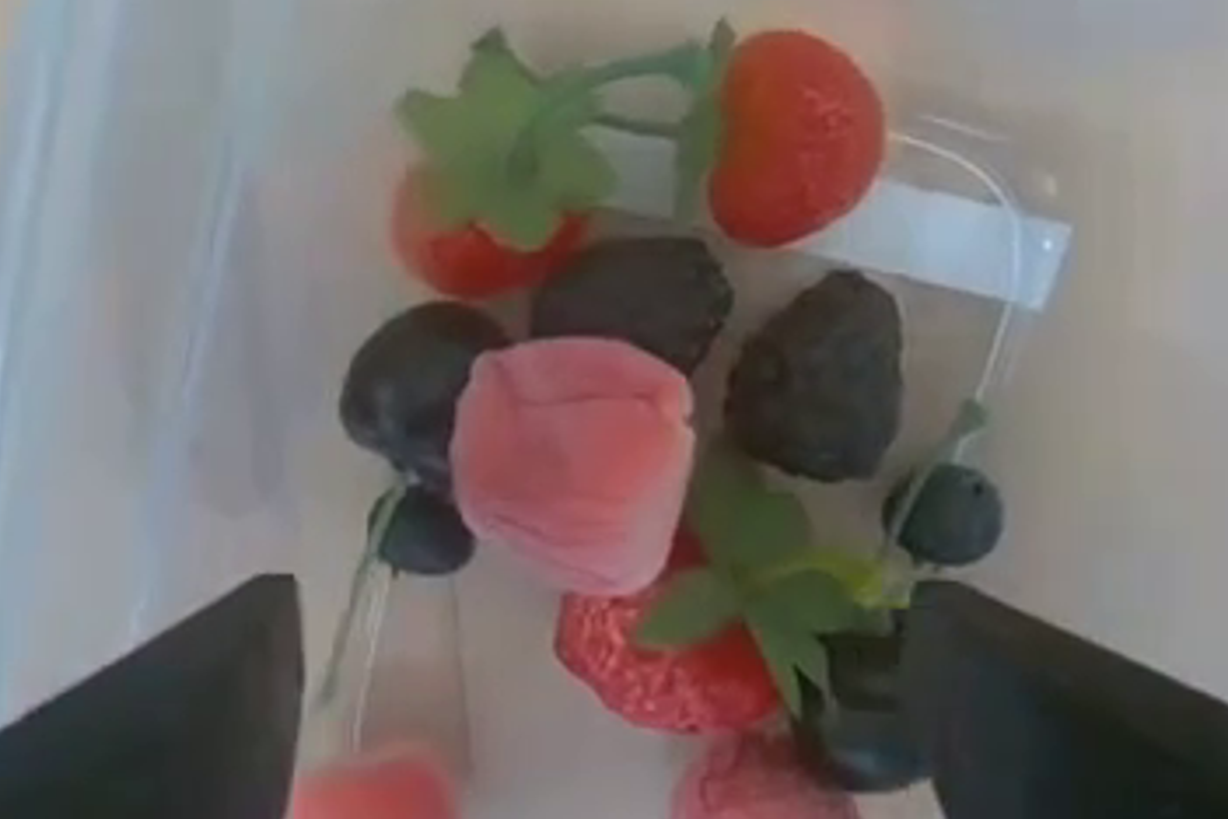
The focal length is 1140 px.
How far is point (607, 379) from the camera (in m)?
0.132
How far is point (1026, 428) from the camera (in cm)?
15.8
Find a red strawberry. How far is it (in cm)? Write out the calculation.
Position in the image: (802, 106)
Edges: (788, 242), (811, 37)
Span in the image = √((811 - 788)² + (242 - 37)²) = 206 px
Real span ≈ 2.5 cm
Depth = focal length · real span / span in the image = 1140 · 2.5 / 206 = 13.8 cm
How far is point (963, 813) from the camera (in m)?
0.095
